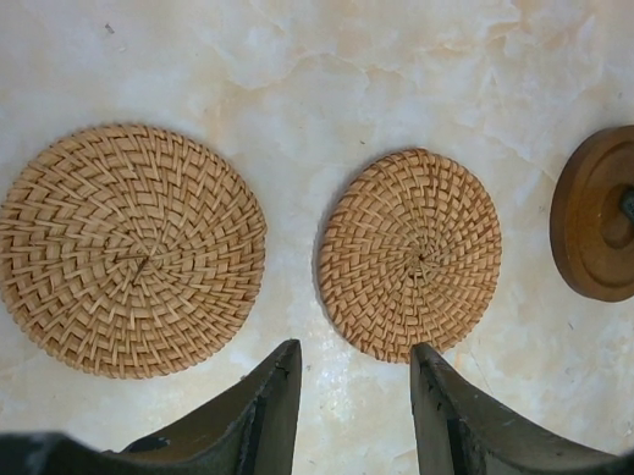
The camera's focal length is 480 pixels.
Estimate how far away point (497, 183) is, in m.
0.262
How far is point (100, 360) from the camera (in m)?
0.187
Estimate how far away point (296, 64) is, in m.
0.202
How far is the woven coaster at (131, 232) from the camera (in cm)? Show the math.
True span ≈ 9.8 cm
Opposite edges: (103, 374), (152, 128)
Span in pixels = √((152 − 103)² + (374 − 128)²) = 251 px
Depth = focal length × true span / span in pixels = 480 × 9.8 / 251 = 18.7 cm
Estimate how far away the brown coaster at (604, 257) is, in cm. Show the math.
True span ≈ 10.5 cm
Opposite edges: (592, 296), (629, 126)
Span in pixels = √((629 − 592)² + (296 − 126)²) = 174 px
Depth = focal length × true span / span in pixels = 480 × 10.5 / 174 = 29.0 cm
